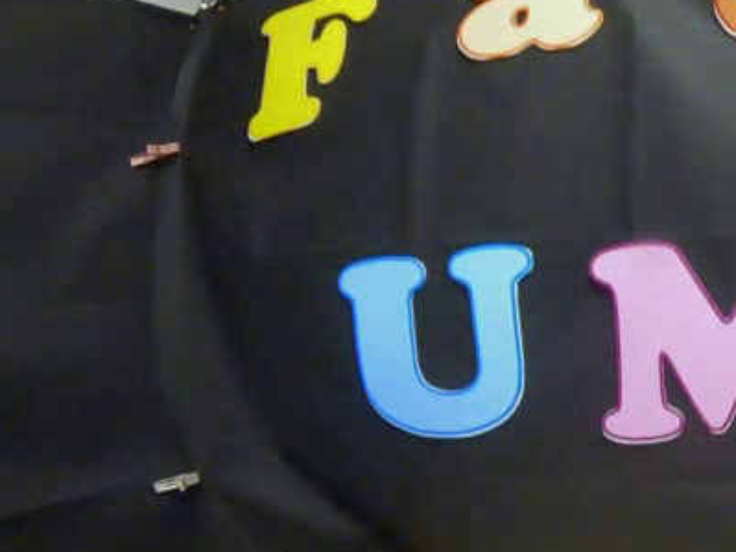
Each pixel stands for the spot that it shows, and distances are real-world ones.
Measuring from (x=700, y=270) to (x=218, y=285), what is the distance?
858mm

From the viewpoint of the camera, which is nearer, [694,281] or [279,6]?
[694,281]

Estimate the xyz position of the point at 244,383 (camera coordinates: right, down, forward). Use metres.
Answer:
(-0.245, 0.207, 1.109)

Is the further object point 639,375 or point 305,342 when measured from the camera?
point 305,342

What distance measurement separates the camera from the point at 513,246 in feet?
2.66

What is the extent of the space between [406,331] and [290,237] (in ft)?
0.98

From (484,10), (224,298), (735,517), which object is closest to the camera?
(735,517)

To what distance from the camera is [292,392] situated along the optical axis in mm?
1036

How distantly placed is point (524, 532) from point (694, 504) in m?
0.26

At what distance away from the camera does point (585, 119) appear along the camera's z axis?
77.4 centimetres

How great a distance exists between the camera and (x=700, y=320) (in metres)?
0.66

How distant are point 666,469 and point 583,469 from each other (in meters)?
0.12

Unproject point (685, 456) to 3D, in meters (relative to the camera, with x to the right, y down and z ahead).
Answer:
(0.390, 0.270, 0.660)

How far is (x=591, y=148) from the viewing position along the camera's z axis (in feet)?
2.51

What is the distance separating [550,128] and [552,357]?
363mm

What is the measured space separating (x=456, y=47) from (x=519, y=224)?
0.36 m

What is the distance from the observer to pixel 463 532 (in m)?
0.84

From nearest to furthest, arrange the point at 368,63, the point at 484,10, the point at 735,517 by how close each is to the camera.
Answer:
the point at 735,517, the point at 484,10, the point at 368,63

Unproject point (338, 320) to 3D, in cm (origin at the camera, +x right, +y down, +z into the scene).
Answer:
(-4.9, 7.7, 98.0)

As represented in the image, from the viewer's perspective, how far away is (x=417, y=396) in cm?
88.5

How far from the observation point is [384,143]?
95.8cm

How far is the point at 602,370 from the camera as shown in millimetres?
730

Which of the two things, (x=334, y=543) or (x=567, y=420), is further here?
(x=334, y=543)
